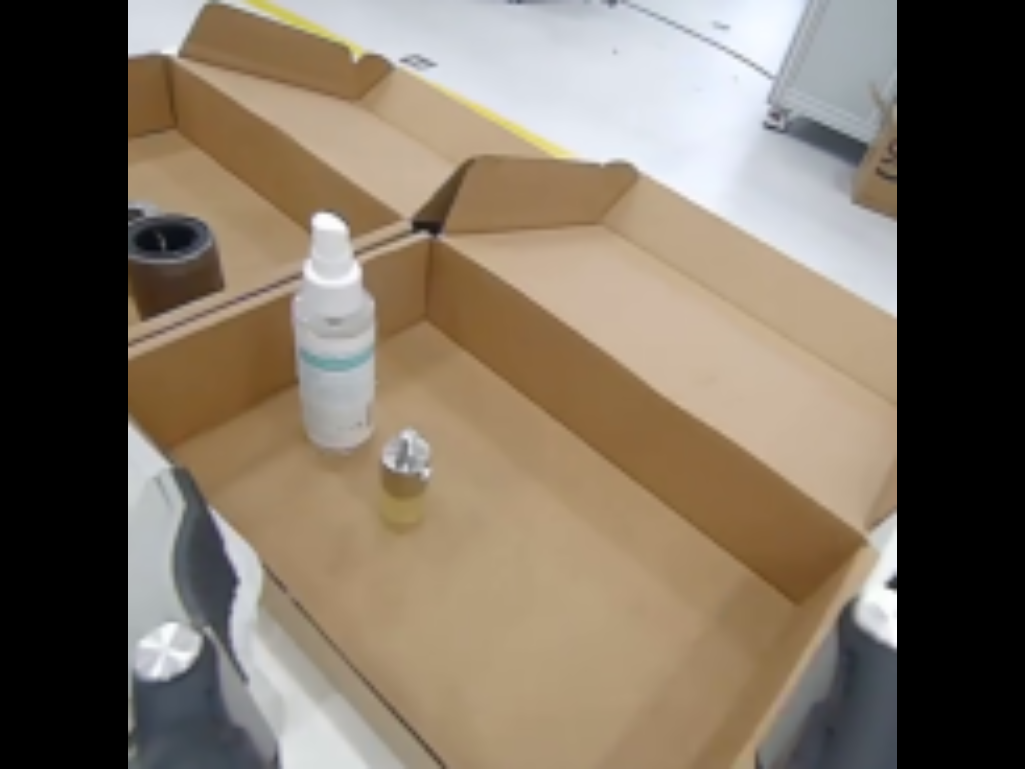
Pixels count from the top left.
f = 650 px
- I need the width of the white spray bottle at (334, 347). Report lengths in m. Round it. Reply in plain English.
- To fit around the white spray bottle at (334, 347), the fingers should spread 0.04 m.
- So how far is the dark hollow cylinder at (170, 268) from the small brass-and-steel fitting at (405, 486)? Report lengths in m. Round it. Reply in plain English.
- A straight line from the dark hollow cylinder at (170, 268) to the small brass-and-steel fitting at (405, 486) would be 0.18 m long.
